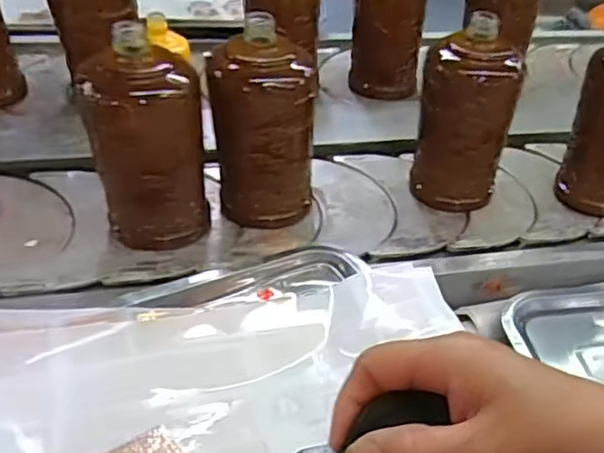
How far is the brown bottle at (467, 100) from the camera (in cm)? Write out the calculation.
Edge pixels: (489, 11), (432, 209)
True size: about 20.2 cm
Size in the image = sqrt((489 - 432)^2 + (209 - 11)^2) = 206 px
Focal length: about 640 px
Distance from the camera = focal length * true size / size in the image = 640 * 20.2 / 206 = 62.8 cm
